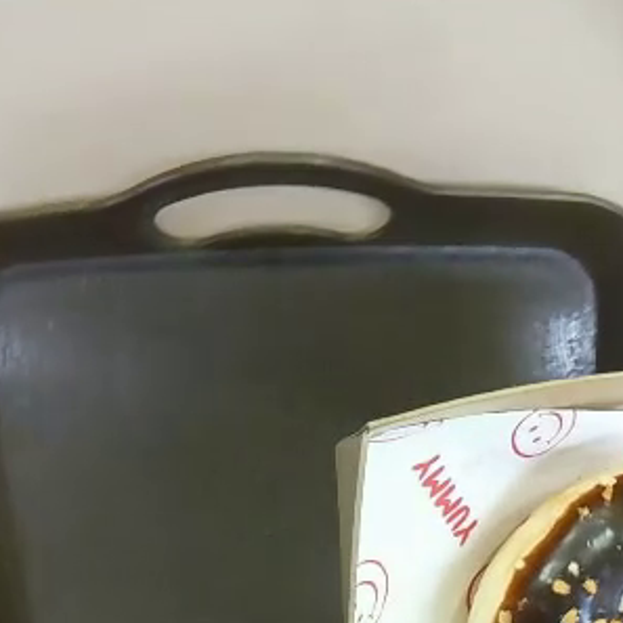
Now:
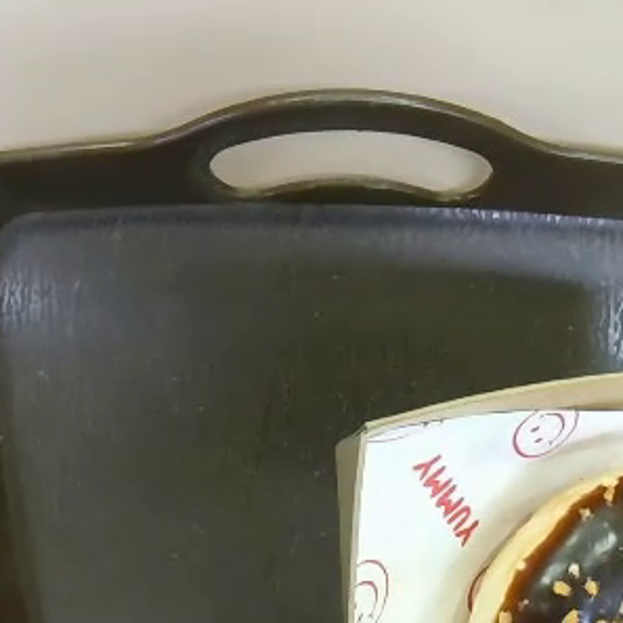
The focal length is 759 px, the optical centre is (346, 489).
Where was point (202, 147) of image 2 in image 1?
[147, 206]
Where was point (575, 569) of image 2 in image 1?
moved
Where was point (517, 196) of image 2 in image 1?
[414, 231]
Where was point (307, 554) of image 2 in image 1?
[255, 550]
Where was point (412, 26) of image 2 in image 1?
[322, 91]
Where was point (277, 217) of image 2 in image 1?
[215, 261]
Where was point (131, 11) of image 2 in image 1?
[87, 90]
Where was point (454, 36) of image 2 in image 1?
[358, 97]
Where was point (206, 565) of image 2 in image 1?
[169, 562]
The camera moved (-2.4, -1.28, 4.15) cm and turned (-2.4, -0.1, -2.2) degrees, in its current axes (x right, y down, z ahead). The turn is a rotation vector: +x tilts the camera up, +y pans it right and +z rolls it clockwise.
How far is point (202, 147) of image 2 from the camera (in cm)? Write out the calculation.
In image 1: (147, 206)
Lens distortion: too large to triangulate
Estimated depth ≈ 20.4 cm
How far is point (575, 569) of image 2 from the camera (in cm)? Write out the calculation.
In image 1: it moved, so can't triangulate
Estimated depth ≈ 14.7 cm
